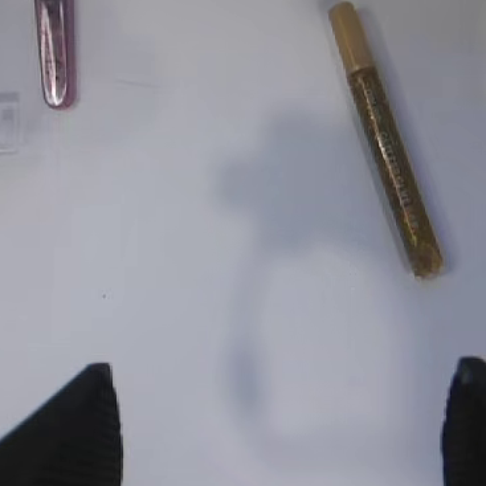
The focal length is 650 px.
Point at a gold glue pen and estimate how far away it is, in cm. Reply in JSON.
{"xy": [387, 139], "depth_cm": 28.9}
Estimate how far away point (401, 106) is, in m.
0.301
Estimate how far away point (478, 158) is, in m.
0.297
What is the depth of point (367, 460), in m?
0.296
